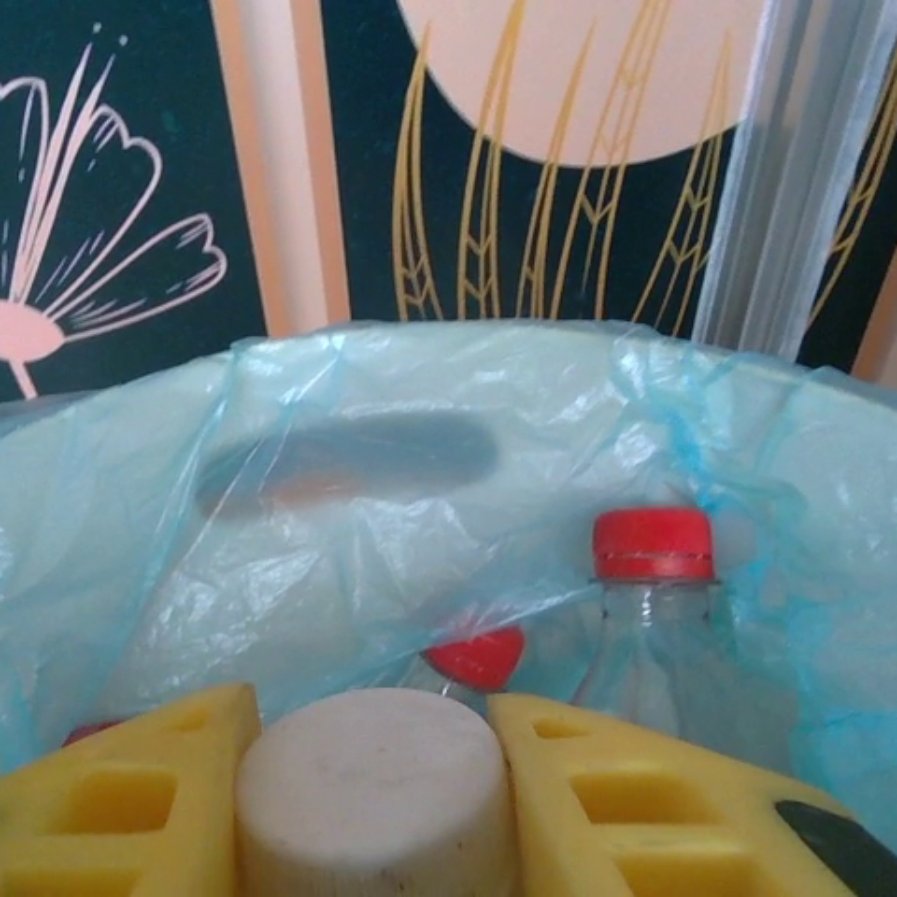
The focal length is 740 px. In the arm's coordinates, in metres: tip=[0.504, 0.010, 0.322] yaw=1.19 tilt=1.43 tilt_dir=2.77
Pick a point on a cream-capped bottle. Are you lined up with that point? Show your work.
Cream-capped bottle: pixel (376, 804)
Going straight down, the gripper lands at: (376, 728)
Offset right in the picture: about 0.001 m
Offset up in the picture: about -0.019 m
Picture right, in the arm's axes = (cos(yaw), sin(yaw)) = (cos(1.19), sin(1.19)) = (0.372, 0.928)
Picture up, in the arm's axes = (-sin(yaw), cos(yaw)) = (-0.928, 0.372)
Move = offset right * picture right + offset up * picture up = 0.001 * (0.372, 0.928) + (-0.019) * (-0.928, 0.372) = (0.018, -0.006) m
New position = tip + move = (0.504, 0.010) + (0.018, -0.006) = (0.522, 0.004) m
Length of the move = sqrt(0.018^2 + (-0.006)^2) = 0.019 m
Lined up (within 0.02 m)? 0.019 < 0.02, so yes
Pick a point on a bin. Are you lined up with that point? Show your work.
Bin: pixel (45, 563)
Going straight down, the gripper lands at: (376, 728)
Offset right in the picture: about -0.071 m
Offset up in the picture: about 0.059 m
Picture right, in the arm's axes = (cos(yaw), sin(yaw)) = (cos(1.19), sin(1.19)) = (0.372, 0.928)
Picture up, in the arm's axes = (-sin(yaw), cos(yaw)) = (-0.928, 0.372)
Move = offset right * picture right + offset up * picture up = -0.071 * (0.372, 0.928) + 0.059 * (-0.928, 0.372) = (-0.081, -0.044) m
New position = tip + move = (0.504, 0.010) + (-0.081, -0.044) = (0.423, -0.034) m
Length of the move = sqrt((-0.081)^2 + (-0.044)^2) = 0.092 m
Lined up (within 0.02 m)? 0.092 >= 0.02, so no
